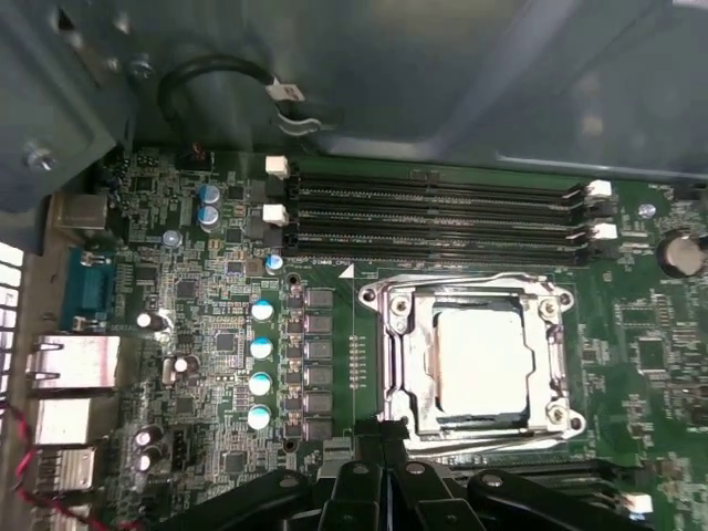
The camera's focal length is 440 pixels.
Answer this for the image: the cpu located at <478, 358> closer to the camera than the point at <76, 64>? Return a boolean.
false
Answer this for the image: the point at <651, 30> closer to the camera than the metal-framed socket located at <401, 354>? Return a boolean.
true
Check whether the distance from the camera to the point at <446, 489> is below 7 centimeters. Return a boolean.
false
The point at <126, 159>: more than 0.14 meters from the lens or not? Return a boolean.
true
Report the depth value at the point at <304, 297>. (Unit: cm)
I'd estimate 18.3 centimeters.
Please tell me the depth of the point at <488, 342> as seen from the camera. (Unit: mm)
Its depth is about 188 millimeters.
